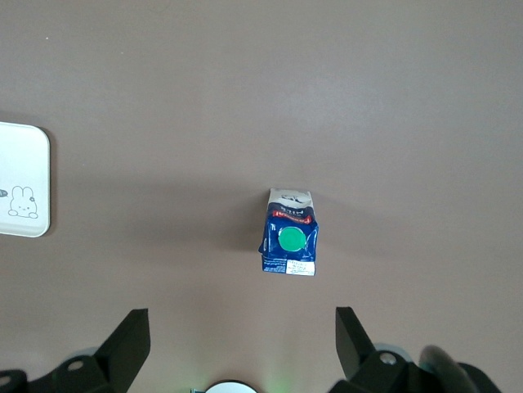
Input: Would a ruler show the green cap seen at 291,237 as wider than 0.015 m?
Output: yes
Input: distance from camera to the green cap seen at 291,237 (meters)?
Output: 0.410 m
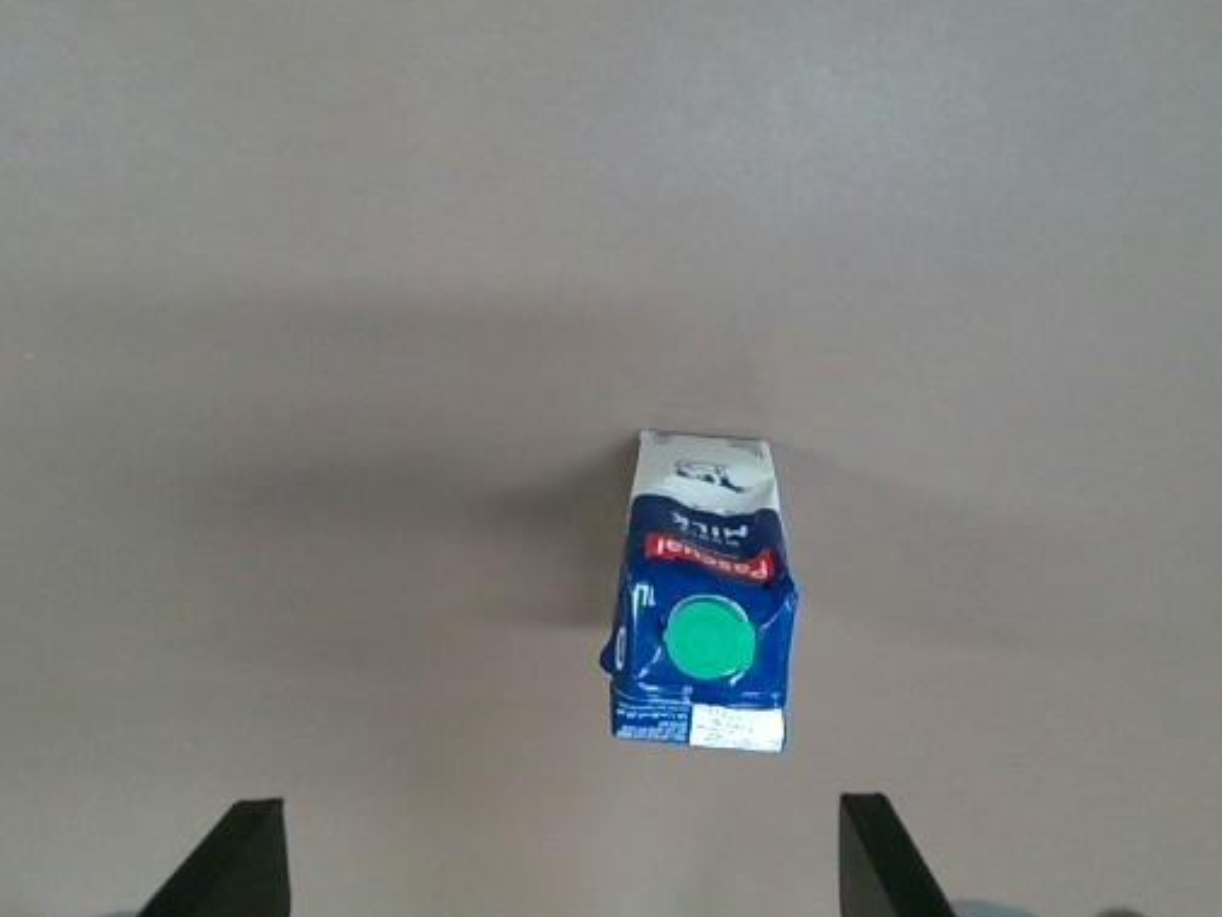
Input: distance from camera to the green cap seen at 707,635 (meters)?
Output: 0.364 m
